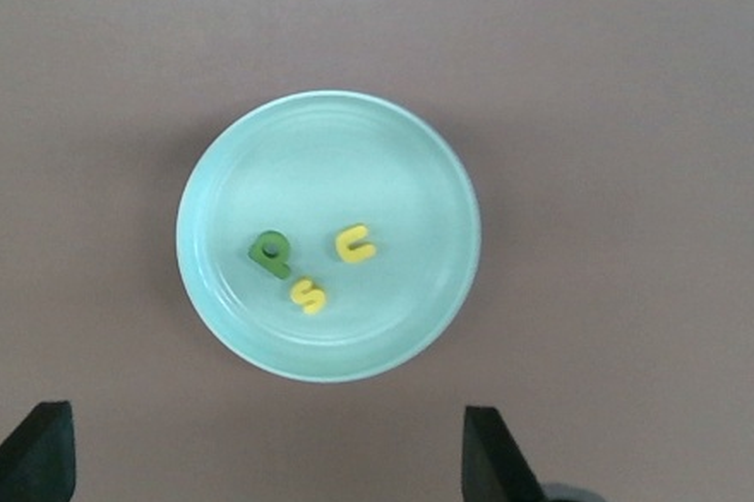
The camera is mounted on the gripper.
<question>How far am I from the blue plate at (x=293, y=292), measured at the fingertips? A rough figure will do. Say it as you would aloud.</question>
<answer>Thirty centimetres.</answer>
